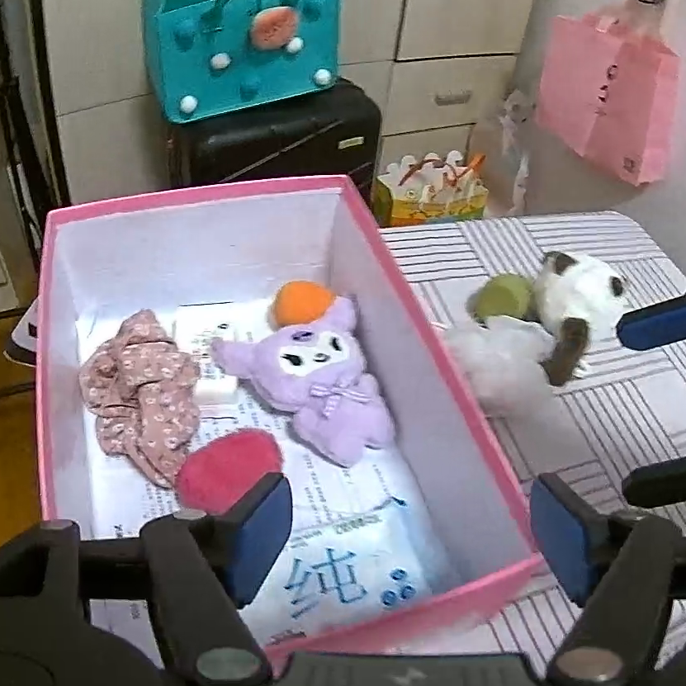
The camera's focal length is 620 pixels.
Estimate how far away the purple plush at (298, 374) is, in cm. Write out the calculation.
Actual span ≈ 9.2 cm
Edges: (281, 327), (330, 461)
Apparent span = √((330 - 281)² + (461 - 327)²) = 143 px
Depth = focal length × actual span / apparent span = 620 × 9.2 / 143 = 39.9 cm
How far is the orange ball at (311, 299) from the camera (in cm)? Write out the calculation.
Actual span ≈ 4.5 cm
Edges: (272, 306), (336, 296)
Apparent span = √((336 - 272)² + (306 - 296)²) = 65 px
Depth = focal length × actual span / apparent span = 620 × 4.5 / 65 = 42.9 cm
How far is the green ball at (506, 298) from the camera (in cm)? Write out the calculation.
Actual span ≈ 4.4 cm
Edges: (474, 298), (531, 298)
Apparent span = 531 - 474 = 57 px
Depth = focal length × actual span / apparent span = 620 × 4.4 / 57 = 47.9 cm
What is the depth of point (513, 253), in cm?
55.2
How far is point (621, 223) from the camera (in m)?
0.629
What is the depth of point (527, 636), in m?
0.316
